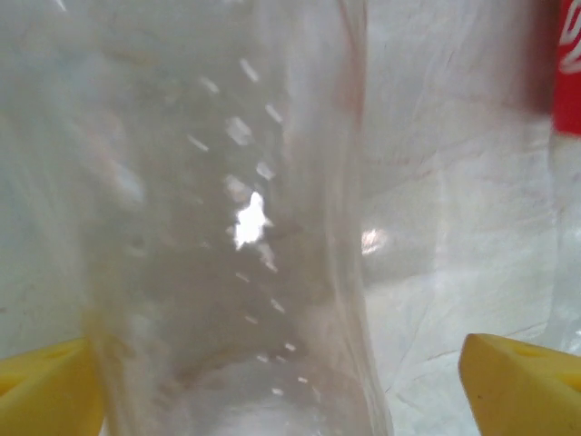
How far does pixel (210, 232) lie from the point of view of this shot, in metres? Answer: 0.099 m
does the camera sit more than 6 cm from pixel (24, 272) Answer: yes
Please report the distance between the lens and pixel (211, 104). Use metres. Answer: 0.090 m
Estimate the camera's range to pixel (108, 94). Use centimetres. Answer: 8.3 cm
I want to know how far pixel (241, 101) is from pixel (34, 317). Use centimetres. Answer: 7.8 cm
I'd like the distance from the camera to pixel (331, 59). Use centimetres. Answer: 9.4 cm
